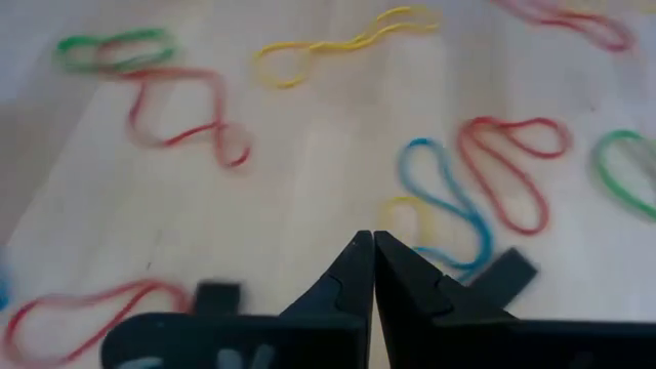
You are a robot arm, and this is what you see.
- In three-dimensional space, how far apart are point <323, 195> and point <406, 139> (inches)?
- 2.7 inches
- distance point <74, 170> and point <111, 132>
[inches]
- 1.2 inches
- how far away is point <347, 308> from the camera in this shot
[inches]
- 2.3 inches
